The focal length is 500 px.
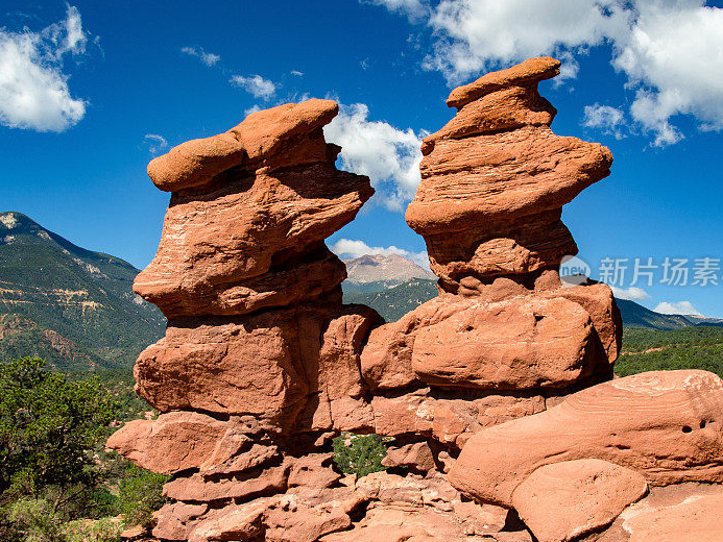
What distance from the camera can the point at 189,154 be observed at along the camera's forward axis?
1532cm

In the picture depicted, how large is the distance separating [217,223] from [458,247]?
7348 mm

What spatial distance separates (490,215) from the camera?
1405 centimetres

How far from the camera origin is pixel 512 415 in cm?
1319

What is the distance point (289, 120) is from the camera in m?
15.3

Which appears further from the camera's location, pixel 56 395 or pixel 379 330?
pixel 56 395

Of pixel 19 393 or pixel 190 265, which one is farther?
pixel 19 393

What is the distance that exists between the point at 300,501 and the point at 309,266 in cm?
725

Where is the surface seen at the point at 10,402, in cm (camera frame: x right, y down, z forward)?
(-1449, 546, 2103)

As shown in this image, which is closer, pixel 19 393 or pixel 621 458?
pixel 621 458

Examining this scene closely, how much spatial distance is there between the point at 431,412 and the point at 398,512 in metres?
3.38

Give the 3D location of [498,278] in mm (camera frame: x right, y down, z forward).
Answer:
(4020, 227, 14602)

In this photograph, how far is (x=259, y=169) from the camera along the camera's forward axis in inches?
610

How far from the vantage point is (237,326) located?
15.6 m

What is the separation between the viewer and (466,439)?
44.8 feet

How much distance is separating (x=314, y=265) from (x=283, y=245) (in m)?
1.30

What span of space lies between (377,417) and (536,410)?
16.8ft

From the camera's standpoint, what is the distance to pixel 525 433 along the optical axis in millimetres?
11358

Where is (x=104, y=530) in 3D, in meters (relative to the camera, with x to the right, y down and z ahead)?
(-7.73, 7.81, 15.26)

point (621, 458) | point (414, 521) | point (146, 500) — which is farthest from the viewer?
point (146, 500)

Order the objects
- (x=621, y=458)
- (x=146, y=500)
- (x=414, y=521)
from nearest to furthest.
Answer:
(x=621, y=458) → (x=414, y=521) → (x=146, y=500)

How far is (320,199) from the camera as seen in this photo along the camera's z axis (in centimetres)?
1568

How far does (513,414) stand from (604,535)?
393cm
